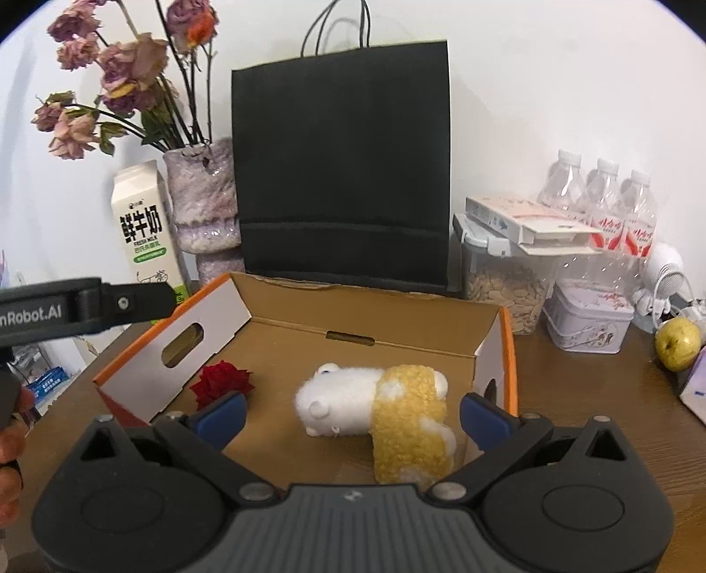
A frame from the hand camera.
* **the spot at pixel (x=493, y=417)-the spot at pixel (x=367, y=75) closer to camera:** The spot at pixel (x=493, y=417)
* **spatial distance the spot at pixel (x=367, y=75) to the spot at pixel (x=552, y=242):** 0.242 meters
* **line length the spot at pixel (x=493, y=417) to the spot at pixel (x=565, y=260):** 0.358 meters
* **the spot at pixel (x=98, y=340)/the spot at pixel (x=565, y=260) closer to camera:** The spot at pixel (x=565, y=260)
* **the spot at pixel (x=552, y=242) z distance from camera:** 0.268 meters
